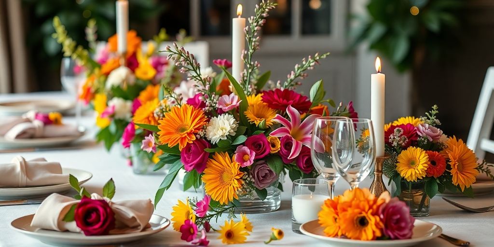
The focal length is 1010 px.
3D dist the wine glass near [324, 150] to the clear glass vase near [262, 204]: 26 cm
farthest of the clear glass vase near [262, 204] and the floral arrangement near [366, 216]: The clear glass vase
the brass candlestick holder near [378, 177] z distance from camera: 172 cm
